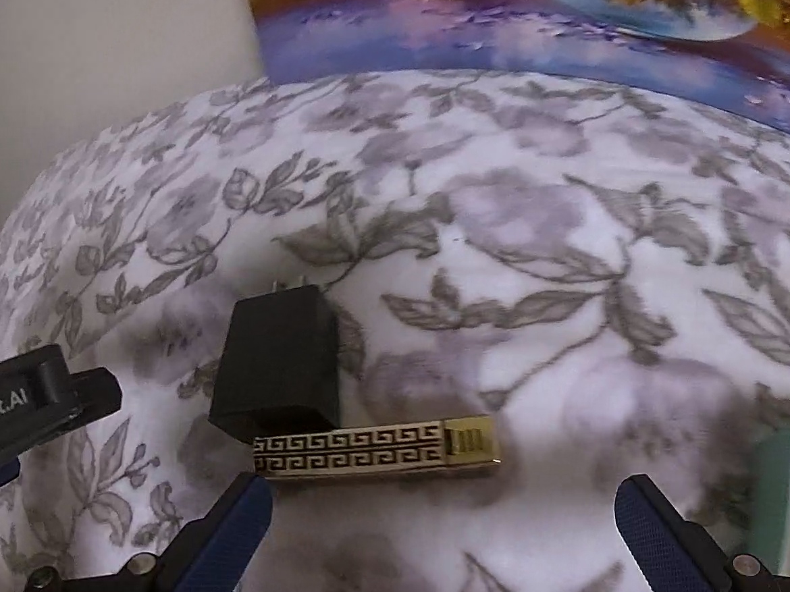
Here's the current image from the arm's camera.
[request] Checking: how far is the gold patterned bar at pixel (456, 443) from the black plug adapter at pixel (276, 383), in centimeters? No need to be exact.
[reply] 6 centimeters.
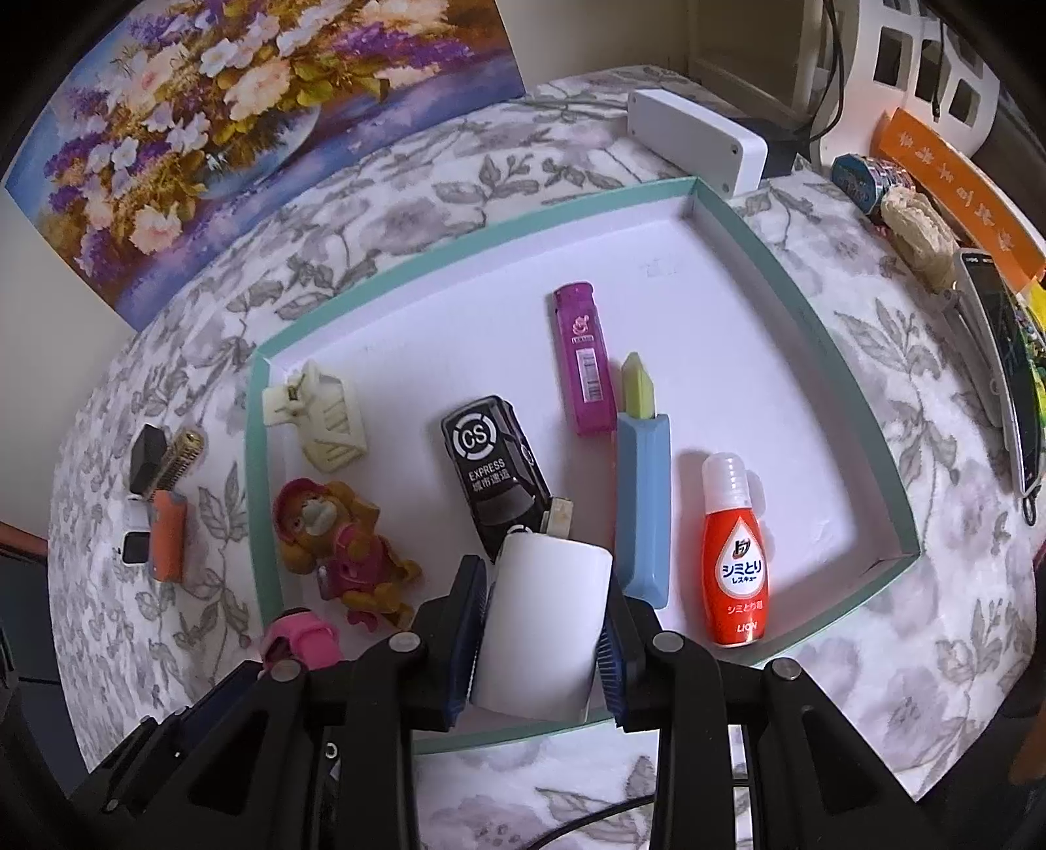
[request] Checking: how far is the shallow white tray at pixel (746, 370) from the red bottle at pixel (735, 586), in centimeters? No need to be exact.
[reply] 10 centimeters.
